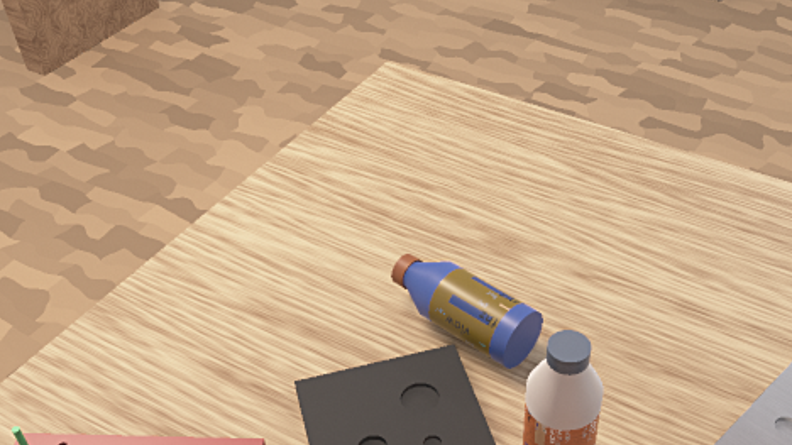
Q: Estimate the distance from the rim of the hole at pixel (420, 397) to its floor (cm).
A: Around 0.4 cm.
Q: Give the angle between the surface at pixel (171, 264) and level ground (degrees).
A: Around 0°.
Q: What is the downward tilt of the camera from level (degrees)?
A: Around 40°.
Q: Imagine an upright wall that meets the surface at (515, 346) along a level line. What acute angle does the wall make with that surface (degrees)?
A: Around 1°.
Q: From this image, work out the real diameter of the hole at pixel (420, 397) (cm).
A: Around 3.2 cm.
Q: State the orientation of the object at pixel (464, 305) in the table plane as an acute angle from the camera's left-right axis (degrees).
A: Around 43°.
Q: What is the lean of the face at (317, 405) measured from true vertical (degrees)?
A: Around 90°.
